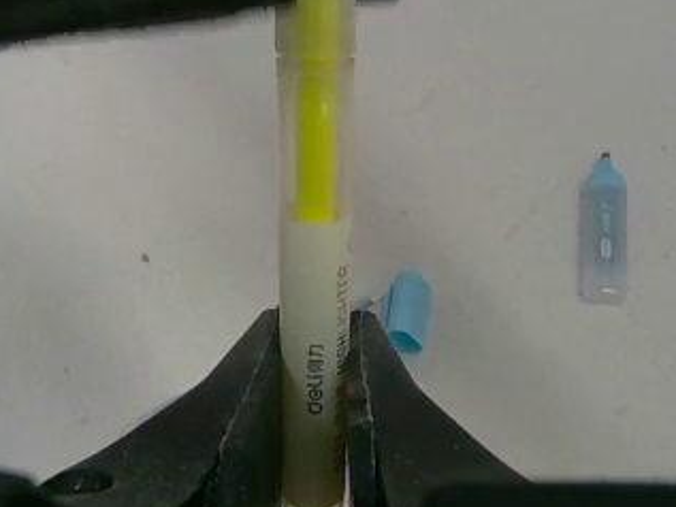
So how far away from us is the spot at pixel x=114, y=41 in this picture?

Somewhere near 0.621 m.

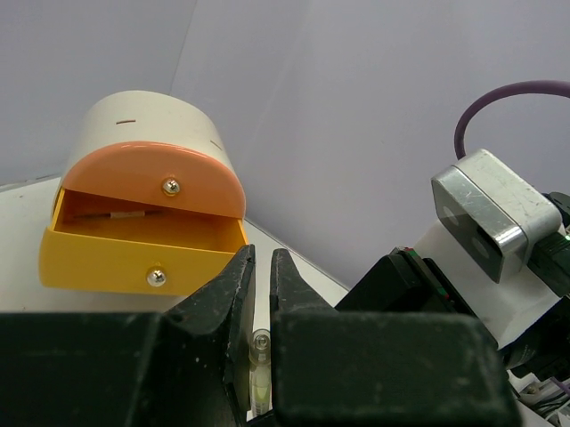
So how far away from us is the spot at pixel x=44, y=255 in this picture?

Somewhere near 0.341 m.

